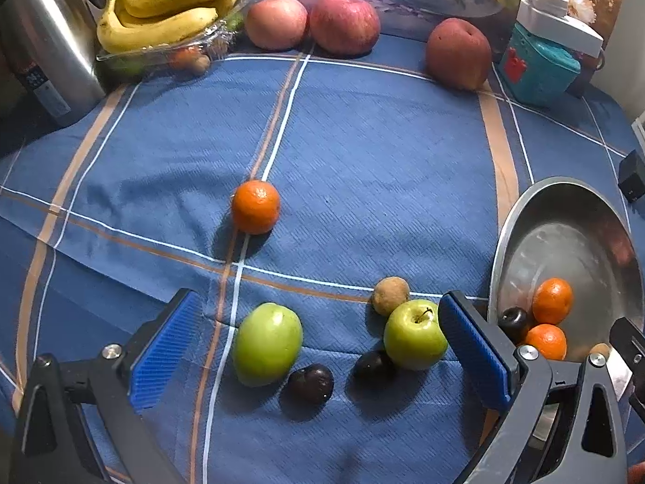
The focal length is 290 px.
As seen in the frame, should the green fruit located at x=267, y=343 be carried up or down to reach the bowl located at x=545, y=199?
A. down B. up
B.

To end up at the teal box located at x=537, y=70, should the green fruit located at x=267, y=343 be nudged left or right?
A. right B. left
A.

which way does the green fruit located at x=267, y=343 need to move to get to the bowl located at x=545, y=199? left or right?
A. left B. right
B.

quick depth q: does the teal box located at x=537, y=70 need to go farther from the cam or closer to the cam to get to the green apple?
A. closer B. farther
A.

